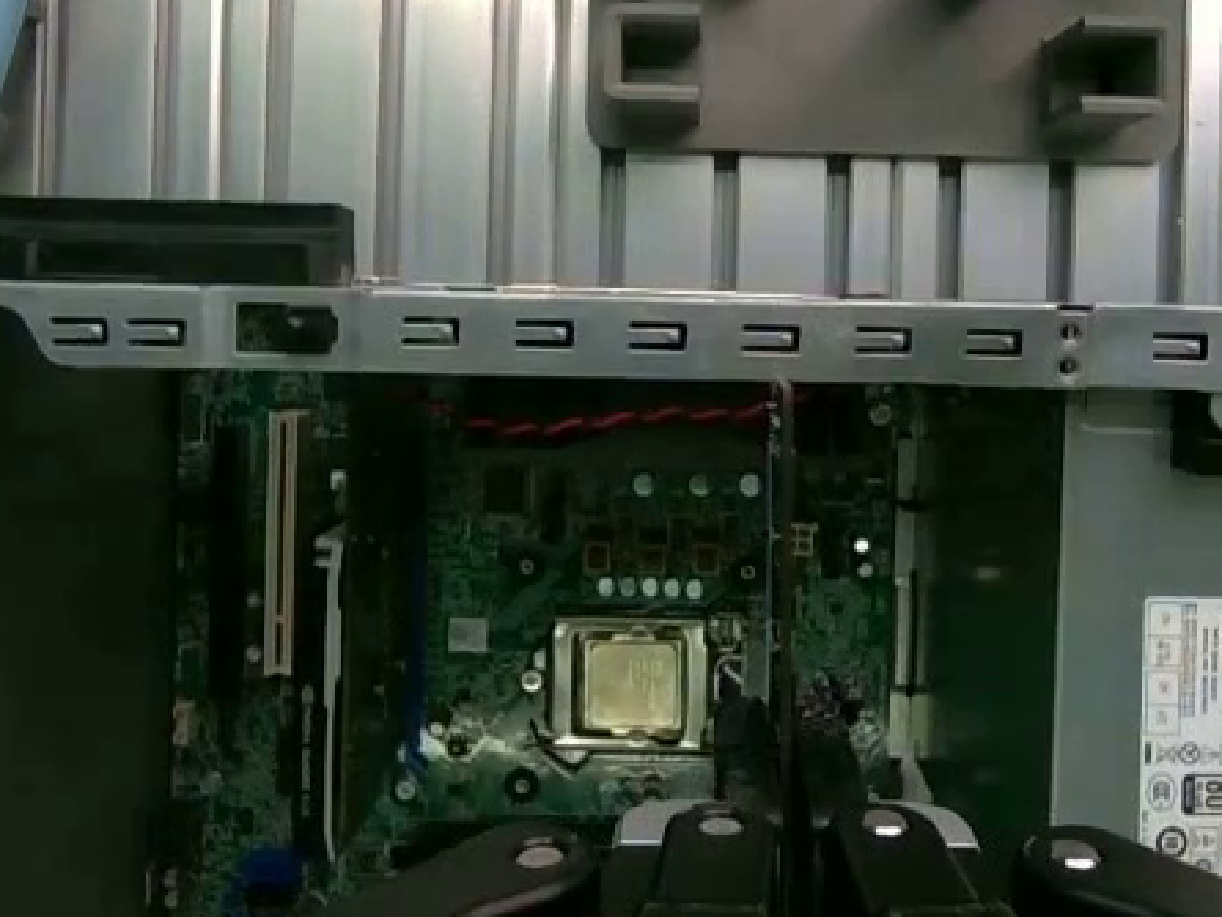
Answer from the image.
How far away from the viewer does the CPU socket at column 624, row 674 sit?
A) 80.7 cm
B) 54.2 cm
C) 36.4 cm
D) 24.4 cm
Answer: C
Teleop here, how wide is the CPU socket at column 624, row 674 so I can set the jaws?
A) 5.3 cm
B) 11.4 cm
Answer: A
